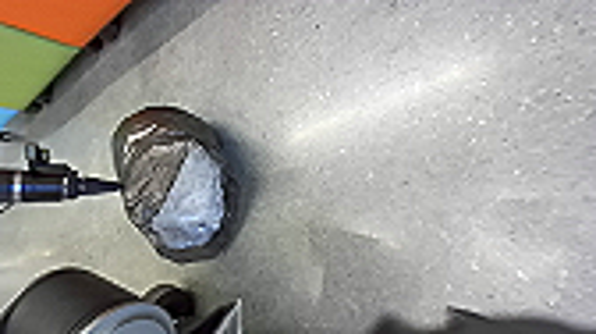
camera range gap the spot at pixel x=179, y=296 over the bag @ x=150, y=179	16.8 cm
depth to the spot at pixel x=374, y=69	59.9 cm
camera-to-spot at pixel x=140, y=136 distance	63.3 cm
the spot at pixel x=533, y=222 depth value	44.8 cm
